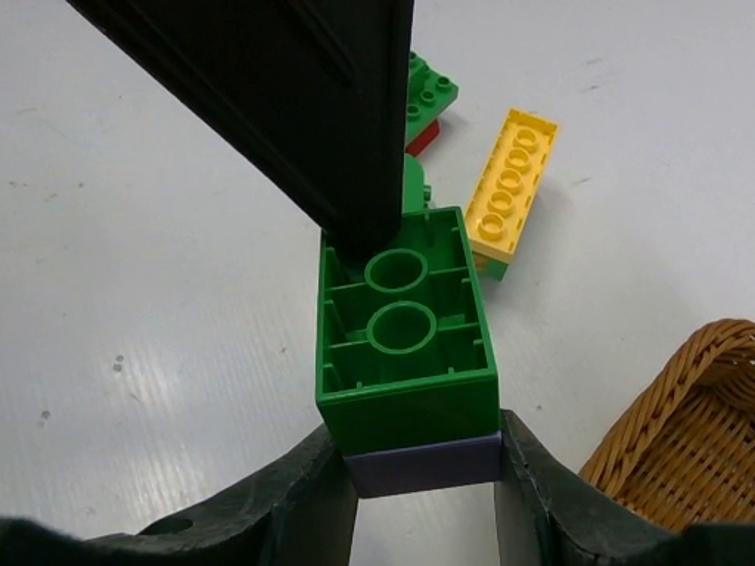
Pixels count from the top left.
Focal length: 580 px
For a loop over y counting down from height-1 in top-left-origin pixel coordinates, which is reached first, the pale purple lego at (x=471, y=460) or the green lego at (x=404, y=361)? the pale purple lego
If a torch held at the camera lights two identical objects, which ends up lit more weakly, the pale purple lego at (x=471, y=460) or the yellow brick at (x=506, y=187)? the yellow brick
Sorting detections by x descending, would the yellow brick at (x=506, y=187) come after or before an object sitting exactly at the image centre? before
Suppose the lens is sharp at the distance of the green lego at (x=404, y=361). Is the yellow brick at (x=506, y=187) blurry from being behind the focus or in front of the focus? behind the focus
